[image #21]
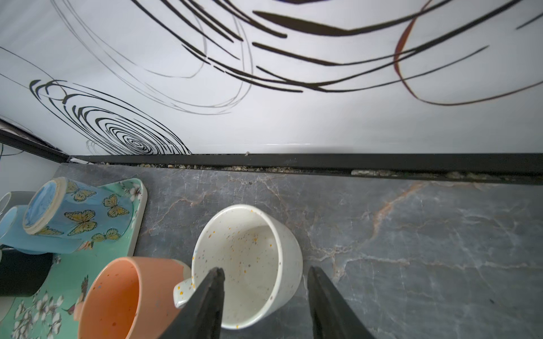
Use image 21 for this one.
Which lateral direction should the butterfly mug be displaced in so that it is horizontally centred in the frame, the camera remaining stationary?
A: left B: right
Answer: B
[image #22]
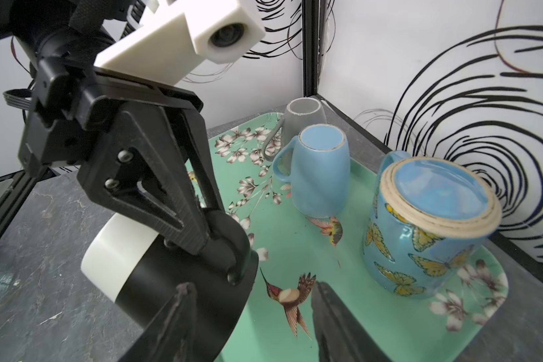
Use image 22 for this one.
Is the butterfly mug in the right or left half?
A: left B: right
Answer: B
